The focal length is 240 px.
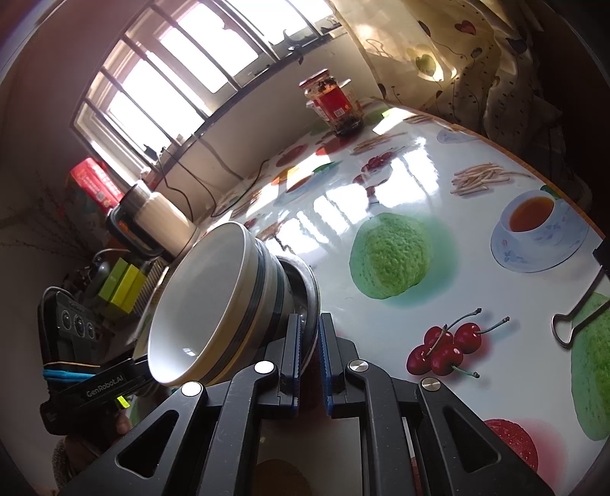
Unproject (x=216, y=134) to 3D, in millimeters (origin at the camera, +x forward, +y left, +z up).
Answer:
(609, 270, 380)

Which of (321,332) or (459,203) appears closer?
(321,332)

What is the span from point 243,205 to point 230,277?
1.190ft

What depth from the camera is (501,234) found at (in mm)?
121

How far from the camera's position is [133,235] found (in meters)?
0.460

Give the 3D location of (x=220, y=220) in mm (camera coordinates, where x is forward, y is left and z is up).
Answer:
(536, 202, 94)

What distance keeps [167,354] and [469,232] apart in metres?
0.229

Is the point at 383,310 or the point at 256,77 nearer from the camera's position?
the point at 383,310

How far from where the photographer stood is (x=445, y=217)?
0.162 metres

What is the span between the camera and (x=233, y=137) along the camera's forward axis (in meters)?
0.617

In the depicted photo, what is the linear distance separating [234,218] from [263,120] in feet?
1.101

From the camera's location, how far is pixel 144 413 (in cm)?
25.0

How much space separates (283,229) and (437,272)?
0.213 metres

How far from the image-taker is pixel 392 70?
0.374 metres

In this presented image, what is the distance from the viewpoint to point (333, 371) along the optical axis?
0.076 metres

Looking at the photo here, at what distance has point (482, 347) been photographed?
0.096m

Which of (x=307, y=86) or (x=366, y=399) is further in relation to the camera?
(x=307, y=86)
